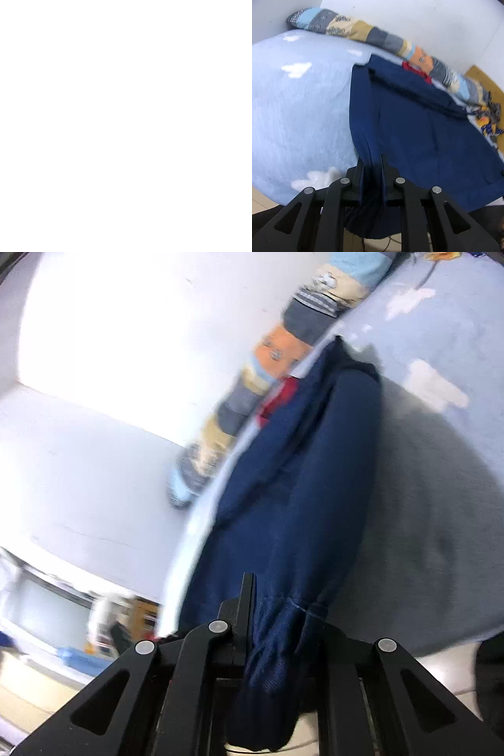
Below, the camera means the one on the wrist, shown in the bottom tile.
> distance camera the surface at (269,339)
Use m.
0.668 m
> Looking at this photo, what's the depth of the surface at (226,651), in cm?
6.8 cm
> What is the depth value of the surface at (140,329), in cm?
97.7 cm
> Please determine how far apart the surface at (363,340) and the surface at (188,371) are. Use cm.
115.5 cm
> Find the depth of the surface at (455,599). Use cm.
9.9 cm
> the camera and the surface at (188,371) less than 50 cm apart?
no
